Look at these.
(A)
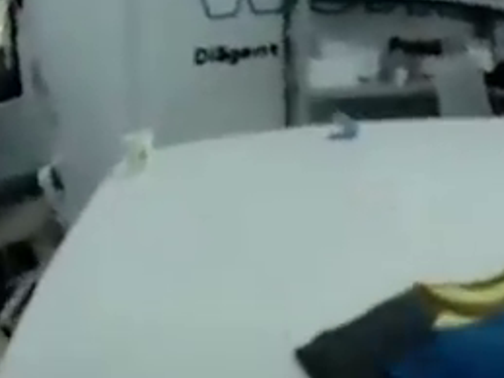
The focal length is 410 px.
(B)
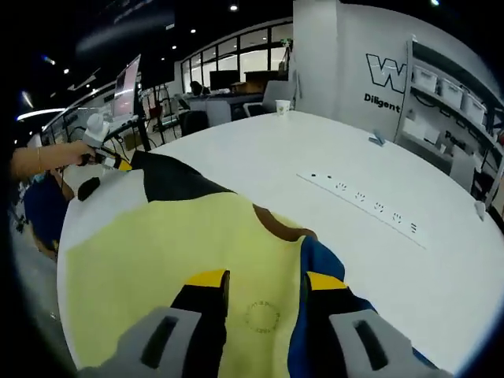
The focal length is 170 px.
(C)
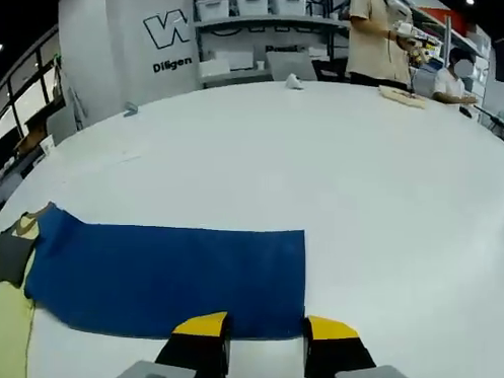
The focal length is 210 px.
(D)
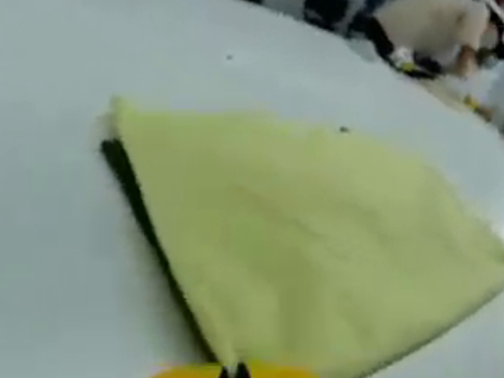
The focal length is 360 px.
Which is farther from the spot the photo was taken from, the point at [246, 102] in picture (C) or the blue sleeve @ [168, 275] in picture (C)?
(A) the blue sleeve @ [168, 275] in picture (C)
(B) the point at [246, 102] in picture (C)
(B)
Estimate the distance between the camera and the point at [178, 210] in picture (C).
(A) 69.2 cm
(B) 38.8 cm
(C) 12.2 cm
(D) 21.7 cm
(D)
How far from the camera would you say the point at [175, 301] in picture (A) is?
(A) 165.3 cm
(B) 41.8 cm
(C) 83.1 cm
(B)
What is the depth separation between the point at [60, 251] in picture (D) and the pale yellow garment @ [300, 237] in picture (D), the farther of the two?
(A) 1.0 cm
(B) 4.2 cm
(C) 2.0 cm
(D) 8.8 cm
(B)
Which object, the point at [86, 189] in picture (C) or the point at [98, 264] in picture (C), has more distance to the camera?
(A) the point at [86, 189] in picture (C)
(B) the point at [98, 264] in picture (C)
(A)
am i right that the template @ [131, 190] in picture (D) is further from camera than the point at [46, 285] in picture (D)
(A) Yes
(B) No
(A)
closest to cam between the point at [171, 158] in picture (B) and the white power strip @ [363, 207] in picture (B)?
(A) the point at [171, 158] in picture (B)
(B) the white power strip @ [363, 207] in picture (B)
(B)
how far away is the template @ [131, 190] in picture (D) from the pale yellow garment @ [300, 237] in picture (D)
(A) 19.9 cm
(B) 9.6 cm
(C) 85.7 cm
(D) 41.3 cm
(B)
